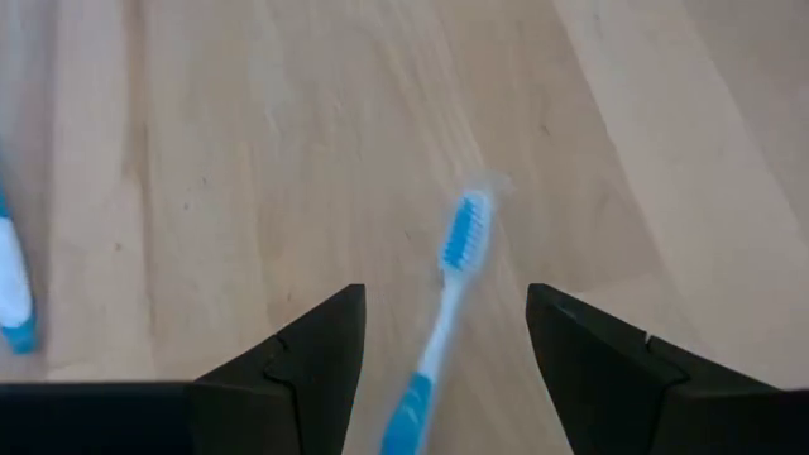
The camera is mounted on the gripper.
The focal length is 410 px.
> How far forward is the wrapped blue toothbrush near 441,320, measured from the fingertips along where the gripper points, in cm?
That'd be 2.6 cm.
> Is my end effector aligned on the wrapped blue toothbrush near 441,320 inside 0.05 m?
Yep.
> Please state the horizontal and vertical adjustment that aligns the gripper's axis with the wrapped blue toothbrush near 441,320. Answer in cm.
Move 0.2 cm right and 2.4 cm down.
